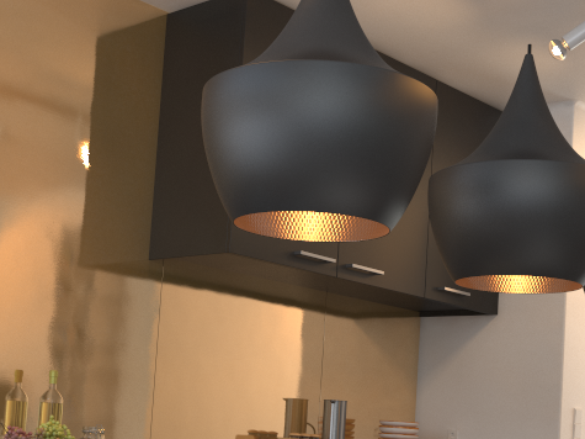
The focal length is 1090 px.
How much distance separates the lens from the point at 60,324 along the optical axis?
13.6 feet

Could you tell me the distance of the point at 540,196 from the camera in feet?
7.38

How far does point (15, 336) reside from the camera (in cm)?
398

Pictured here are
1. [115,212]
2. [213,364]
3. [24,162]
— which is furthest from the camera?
[213,364]

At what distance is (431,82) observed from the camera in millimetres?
5312

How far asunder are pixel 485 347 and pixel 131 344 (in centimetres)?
207

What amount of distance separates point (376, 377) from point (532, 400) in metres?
0.79

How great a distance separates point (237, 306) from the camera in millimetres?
4873

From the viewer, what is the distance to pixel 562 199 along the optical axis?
2.25 meters

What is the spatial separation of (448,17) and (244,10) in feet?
2.82

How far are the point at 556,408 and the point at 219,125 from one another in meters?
3.89

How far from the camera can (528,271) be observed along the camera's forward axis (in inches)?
89.8

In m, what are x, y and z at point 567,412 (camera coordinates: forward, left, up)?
(5.32, -1.34, -0.94)

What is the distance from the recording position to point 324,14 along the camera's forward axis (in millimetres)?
1912

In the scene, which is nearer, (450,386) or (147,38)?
(147,38)

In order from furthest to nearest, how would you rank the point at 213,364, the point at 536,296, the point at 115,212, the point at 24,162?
the point at 536,296
the point at 213,364
the point at 115,212
the point at 24,162

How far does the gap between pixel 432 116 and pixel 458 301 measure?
358 cm

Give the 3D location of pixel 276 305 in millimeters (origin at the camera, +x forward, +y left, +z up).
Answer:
(5070, 74, -399)

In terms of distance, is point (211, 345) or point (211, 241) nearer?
point (211, 241)

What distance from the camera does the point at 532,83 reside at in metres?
2.47

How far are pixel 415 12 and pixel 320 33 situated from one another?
9.18ft

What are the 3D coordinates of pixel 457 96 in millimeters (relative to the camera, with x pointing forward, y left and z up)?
(5472, -802, 589)
